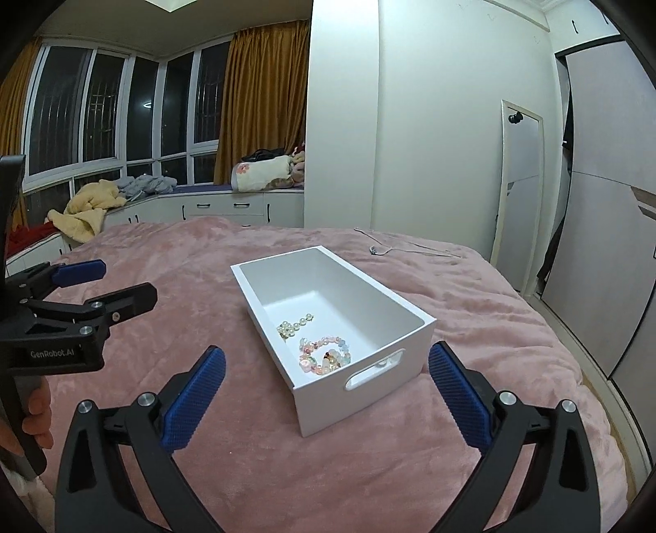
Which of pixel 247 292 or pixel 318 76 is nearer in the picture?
pixel 247 292

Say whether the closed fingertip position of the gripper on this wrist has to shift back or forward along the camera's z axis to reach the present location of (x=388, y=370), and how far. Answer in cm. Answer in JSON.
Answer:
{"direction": "forward", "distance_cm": 13.7}

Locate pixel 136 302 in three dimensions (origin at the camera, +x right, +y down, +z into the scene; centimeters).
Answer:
(-11.5, 1.8, 11.9)

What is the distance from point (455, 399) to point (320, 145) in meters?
1.38

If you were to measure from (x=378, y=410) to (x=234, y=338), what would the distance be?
0.821 feet

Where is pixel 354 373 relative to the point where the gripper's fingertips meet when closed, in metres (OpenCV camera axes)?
(0.025, 0.062, 0.104)

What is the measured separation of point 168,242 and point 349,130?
1052mm

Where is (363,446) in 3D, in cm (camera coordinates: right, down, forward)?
(3.8, 18.8, 22.4)

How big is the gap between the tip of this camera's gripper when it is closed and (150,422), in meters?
0.10

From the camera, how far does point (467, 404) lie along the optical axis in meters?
0.07

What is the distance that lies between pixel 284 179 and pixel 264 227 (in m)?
0.86

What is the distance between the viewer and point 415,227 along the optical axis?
4.658ft

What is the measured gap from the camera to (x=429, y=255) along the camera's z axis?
716 mm

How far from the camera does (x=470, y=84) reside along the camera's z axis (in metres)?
1.01

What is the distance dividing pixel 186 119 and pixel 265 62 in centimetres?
112.1

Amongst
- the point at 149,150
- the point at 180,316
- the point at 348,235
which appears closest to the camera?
the point at 180,316

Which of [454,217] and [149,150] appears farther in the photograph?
[149,150]

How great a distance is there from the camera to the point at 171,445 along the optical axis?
54 millimetres

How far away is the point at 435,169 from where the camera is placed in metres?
1.27

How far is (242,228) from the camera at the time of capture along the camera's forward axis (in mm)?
906

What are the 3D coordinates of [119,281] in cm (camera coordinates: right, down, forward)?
(-48.0, 1.9, 43.1)

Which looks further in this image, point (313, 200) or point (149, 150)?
point (149, 150)

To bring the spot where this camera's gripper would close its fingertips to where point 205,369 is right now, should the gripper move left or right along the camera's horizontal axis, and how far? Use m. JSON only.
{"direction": "left", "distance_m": 0.051}

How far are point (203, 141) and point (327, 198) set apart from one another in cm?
183.5

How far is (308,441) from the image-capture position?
23.4 cm

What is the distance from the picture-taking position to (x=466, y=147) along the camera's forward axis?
118.6cm

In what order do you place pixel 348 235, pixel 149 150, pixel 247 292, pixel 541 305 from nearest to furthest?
1. pixel 247 292
2. pixel 348 235
3. pixel 541 305
4. pixel 149 150
